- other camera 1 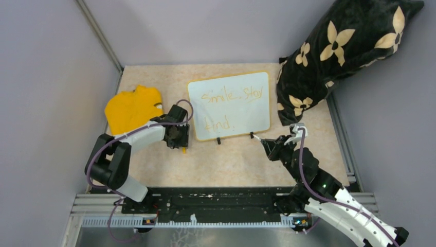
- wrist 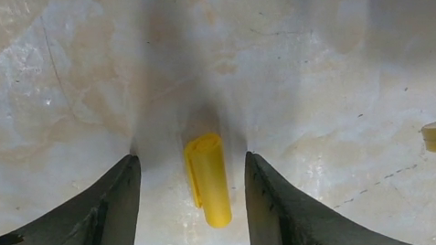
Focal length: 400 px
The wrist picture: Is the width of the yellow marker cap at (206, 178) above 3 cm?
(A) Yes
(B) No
B

